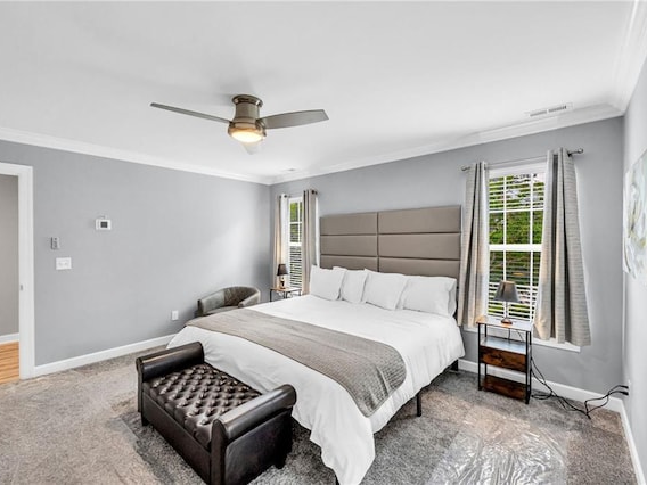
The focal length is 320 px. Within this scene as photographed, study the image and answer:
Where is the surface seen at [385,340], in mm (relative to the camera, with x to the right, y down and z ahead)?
(500, 805, 2596)

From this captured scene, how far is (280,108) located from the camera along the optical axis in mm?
2746

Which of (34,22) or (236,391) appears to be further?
(236,391)

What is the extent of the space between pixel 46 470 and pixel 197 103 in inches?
112

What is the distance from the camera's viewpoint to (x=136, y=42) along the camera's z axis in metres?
1.80

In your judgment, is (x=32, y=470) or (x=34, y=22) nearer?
(x=34, y=22)

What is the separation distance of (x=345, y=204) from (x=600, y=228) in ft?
9.57

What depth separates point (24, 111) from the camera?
8.83 feet

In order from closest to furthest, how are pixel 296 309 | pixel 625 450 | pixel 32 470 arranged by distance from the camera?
pixel 32 470, pixel 625 450, pixel 296 309

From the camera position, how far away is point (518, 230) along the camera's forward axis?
11.1ft

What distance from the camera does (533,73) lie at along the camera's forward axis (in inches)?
90.0

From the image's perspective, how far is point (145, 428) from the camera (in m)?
2.43

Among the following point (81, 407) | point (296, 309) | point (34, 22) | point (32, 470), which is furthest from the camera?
point (296, 309)

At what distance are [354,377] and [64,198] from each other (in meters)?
3.80

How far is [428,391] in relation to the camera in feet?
10.5

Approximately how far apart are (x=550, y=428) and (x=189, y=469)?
8.94 feet

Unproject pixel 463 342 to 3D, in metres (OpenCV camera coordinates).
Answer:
(1.59, 1.14, 3.67)

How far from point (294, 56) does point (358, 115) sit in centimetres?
111

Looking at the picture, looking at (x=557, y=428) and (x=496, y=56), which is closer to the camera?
(x=496, y=56)

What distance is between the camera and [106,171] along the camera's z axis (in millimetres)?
3866

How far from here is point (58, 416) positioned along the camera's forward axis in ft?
8.50

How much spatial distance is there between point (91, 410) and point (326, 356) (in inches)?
86.8

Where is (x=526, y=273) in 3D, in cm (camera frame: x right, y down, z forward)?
(209, 32, 335)
